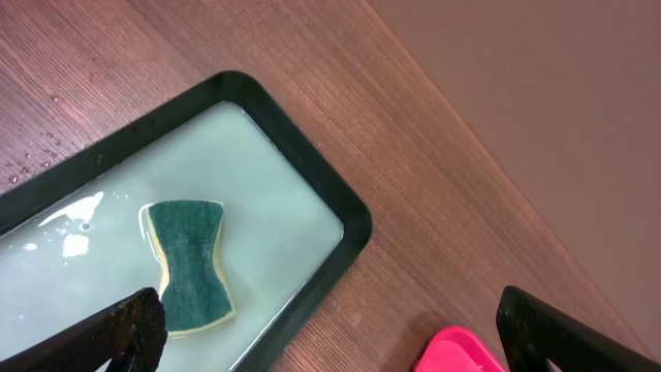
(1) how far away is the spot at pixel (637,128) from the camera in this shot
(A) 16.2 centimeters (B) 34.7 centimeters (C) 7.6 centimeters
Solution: B
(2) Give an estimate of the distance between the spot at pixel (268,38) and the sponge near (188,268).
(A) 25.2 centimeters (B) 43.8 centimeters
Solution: A
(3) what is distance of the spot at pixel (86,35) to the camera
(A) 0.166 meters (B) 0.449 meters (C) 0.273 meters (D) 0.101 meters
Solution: C
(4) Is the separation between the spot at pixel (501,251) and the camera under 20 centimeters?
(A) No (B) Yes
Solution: A
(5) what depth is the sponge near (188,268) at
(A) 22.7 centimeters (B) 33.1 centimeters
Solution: A
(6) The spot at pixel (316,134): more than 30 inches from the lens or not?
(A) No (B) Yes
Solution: A
